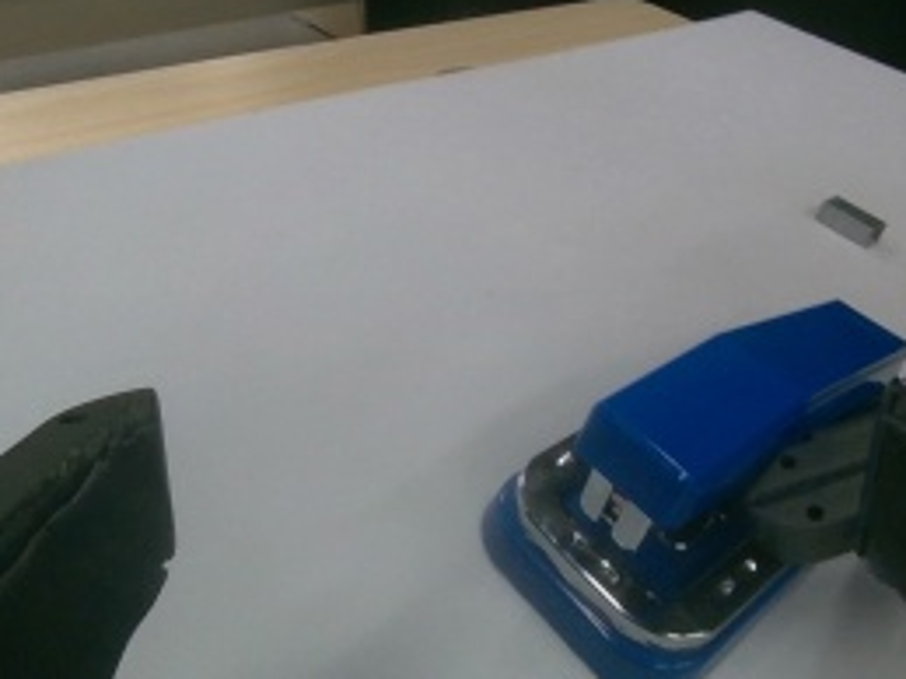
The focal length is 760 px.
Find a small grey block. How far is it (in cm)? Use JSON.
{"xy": [844, 218], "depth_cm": 30.7}
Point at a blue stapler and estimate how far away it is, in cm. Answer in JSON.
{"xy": [627, 544], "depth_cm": 14.8}
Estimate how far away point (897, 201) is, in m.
0.342
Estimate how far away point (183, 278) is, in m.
0.231
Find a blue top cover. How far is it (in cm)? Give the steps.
Location: (683, 432)
Endpoints: (702, 344), (776, 450)
Apparent size = sqrt((776 - 702)**2 + (450 - 344)**2) = 129 px
True size ~ 2.5 cm
Distance = focal length * true size / apparent size = 760 * 2.5 / 129 = 14.7 cm
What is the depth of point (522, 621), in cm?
16.3
